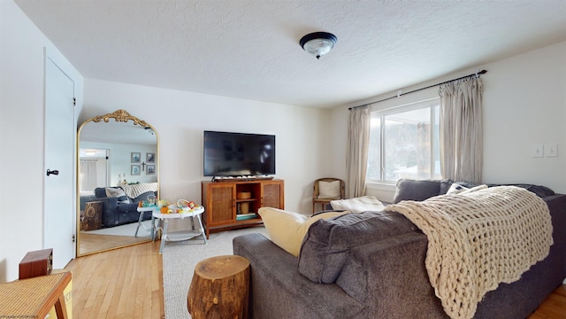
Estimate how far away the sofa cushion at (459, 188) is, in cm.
231.6
